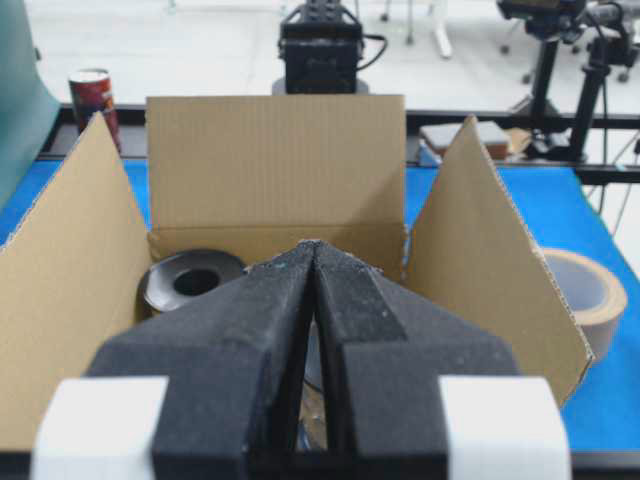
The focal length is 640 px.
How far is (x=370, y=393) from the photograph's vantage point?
2.75 inches

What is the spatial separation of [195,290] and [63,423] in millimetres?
425

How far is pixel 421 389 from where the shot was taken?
70 mm

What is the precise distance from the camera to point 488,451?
6.4cm

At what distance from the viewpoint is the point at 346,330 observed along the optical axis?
8.6cm

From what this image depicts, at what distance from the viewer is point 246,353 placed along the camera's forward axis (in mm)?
75

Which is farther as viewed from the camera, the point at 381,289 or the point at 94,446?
the point at 381,289

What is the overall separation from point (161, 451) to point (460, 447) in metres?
0.03

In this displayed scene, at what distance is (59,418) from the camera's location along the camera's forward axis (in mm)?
66

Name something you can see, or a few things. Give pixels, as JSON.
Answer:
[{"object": "box", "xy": [275, 161]}, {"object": "tape roll", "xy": [580, 294]}]

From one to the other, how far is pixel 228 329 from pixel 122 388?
0.058ft

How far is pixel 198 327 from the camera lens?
0.09m

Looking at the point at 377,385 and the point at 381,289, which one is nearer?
the point at 377,385

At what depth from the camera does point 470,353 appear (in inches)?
2.99

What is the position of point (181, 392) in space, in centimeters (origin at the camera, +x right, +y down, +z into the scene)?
(-1.4, 1.7, 7.0)

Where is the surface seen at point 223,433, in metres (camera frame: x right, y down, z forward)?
(-0.009, 0.020, 0.064)

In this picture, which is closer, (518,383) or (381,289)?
(518,383)

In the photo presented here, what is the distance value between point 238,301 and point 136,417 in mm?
35
